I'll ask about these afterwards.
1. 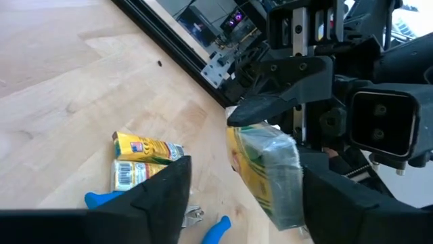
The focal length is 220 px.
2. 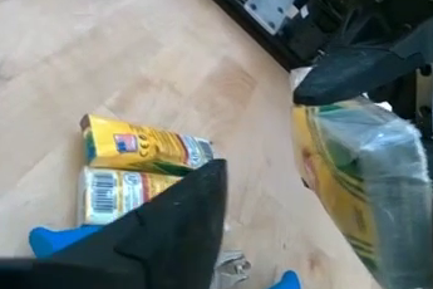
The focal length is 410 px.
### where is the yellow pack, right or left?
left

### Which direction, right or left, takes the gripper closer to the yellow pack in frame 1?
left

